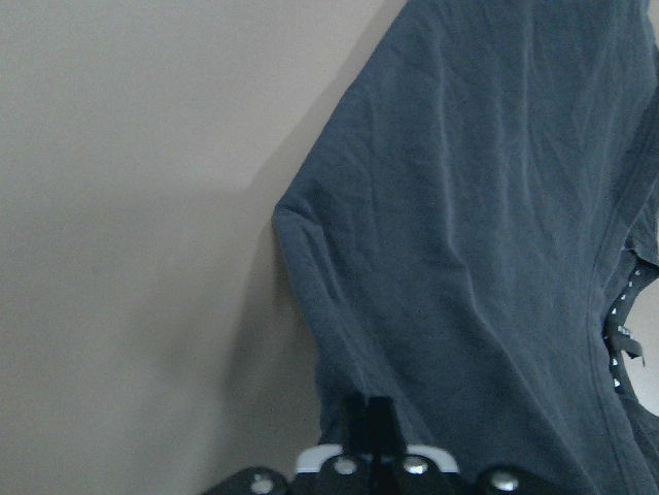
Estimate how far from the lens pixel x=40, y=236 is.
0.142 meters from the camera.
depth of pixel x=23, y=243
Close to 0.139 meters.
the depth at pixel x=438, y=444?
The camera is 0.203 meters from pixel x=438, y=444.
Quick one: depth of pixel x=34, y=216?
Maybe 0.141 meters.
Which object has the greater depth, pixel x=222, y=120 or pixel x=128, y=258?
It's pixel x=222, y=120.
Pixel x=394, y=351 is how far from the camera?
It's about 0.202 meters away.
